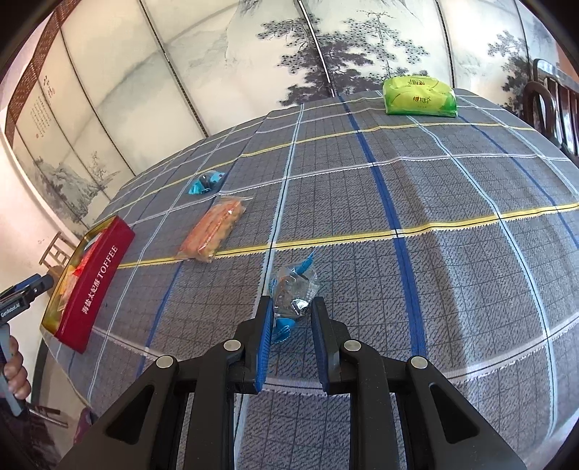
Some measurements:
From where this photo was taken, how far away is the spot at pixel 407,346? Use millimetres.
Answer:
Depth: 105 mm.
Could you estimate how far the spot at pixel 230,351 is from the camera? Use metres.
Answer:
It's about 0.073 m away.
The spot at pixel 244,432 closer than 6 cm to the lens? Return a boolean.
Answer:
false
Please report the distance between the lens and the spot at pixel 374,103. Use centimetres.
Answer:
Estimated at 37.6 cm.
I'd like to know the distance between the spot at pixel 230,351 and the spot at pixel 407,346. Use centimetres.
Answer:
approx 9.6 cm
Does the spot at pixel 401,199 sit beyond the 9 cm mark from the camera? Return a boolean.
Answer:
true
